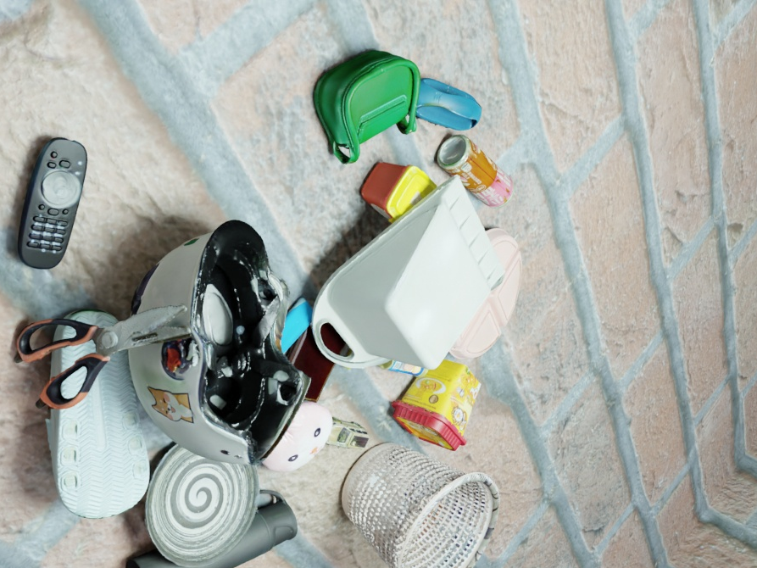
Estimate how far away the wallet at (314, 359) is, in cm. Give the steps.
Opposite edges: (337, 333), (305, 399)
True size parallel to the image plane ≈ 10.4 cm
Apparent size = √((337 - 305)² + (399 - 333)²) = 73 px
Focal length ≈ 780 px
Depth = focal length × true size / apparent size = 780 × 10.4 / 73 = 111.1 cm
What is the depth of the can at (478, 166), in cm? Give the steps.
Opposite edges: (441, 142), (509, 198)
True size parallel to the image plane ≈ 13.4 cm
Apparent size = √((509 - 441)² + (198 - 142)²) = 88 px
Depth = focal length × true size / apparent size = 780 × 13.4 / 88 = 118.8 cm
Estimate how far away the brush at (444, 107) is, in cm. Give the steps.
Opposite edges: (418, 96), (479, 119)
True size parallel to the image plane ≈ 9.1 cm
Apparent size = √((479 - 418)² + (119 - 96)²) = 65 px
Depth = focal length × true size / apparent size = 780 × 9.1 / 65 = 109.2 cm
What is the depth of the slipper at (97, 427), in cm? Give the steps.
Opposite edges: (68, 314), (111, 517)
True size parallel to the image plane ≈ 23.4 cm
Apparent size = √((111 - 68)² + (517 - 314)²) = 208 px
Depth = focal length × true size / apparent size = 780 × 23.4 / 208 = 87.8 cm
